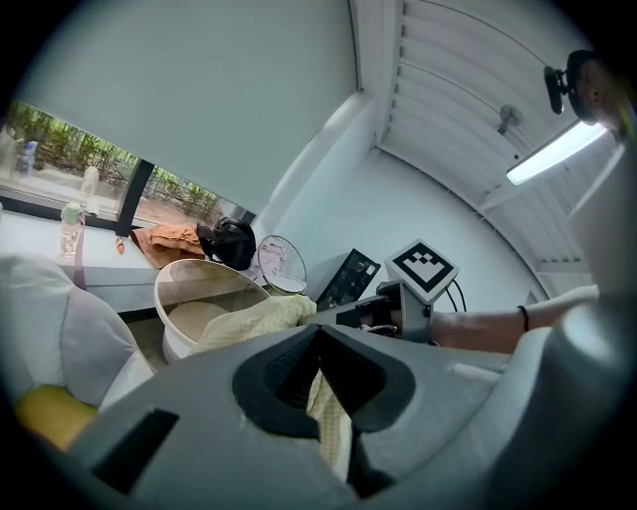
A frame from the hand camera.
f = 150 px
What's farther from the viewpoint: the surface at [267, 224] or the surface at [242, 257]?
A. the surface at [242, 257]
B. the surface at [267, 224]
B

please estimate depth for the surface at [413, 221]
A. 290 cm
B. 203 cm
B

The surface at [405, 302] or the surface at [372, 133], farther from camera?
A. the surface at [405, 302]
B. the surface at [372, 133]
B

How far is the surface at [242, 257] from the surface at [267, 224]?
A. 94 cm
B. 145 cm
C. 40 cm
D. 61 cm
C

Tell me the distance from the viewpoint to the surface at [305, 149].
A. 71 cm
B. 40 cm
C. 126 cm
C

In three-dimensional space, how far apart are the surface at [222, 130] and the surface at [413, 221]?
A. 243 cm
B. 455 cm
A

